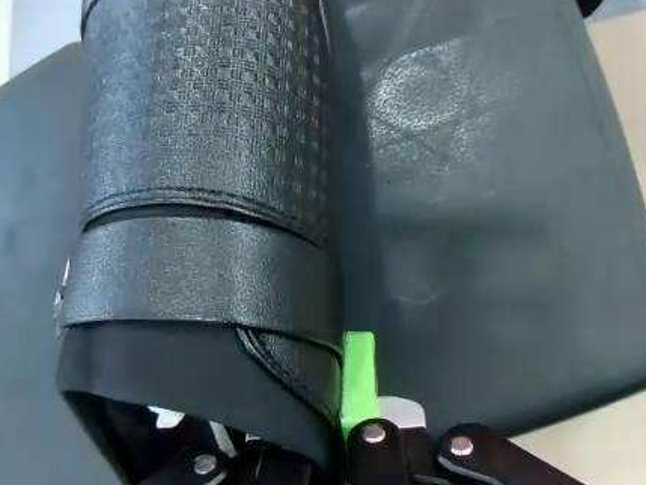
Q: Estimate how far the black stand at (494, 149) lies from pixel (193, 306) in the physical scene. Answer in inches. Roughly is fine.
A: roughly 6in
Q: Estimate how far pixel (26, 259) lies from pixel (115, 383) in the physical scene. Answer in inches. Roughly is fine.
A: roughly 8in
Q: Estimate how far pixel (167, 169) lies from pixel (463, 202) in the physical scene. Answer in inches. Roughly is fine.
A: roughly 6in
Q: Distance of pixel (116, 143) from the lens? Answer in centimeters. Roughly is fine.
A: Approximately 11cm.
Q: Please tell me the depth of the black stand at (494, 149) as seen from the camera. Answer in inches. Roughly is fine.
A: It's 9in away.
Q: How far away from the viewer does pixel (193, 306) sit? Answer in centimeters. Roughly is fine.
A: Approximately 10cm.
